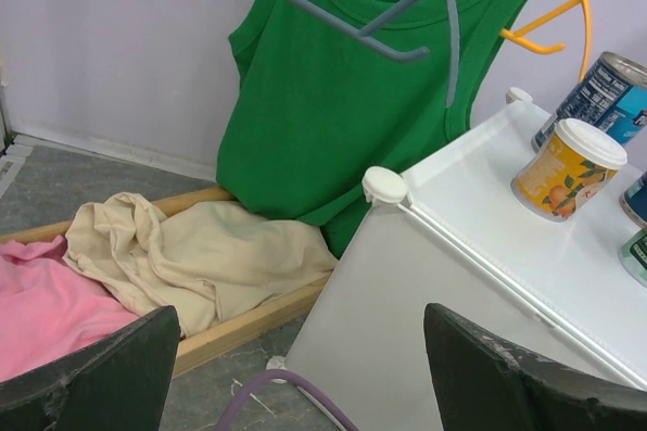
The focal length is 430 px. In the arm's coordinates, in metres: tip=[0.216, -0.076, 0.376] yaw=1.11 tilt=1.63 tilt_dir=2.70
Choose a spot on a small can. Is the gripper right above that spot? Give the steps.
Small can: pixel (580, 157)
Where the gripper would land: (260, 384)
Error right in the picture ≈ 0.253 m
Error up in the picture ≈ 0.218 m
Picture right, in the arm's axes = (cos(yaw), sin(yaw)) = (cos(1.11), sin(1.11)) = (0.445, 0.896)
Picture up, in the arm's axes = (-sin(yaw), cos(yaw)) = (-0.896, 0.445)
Move = error right * picture right + error up * picture up = 0.253 * (0.445, 0.896) + 0.218 * (-0.896, 0.445) = (-0.083, 0.324) m
Goal = tip + move = (0.216, -0.076) + (-0.083, 0.324) = (0.133, 0.248) m
Length of the move = sqrt((-0.083)^2 + 0.324^2) = 0.334 m
Lined up (within 0.02 m)? 0.334 >= 0.02, so no
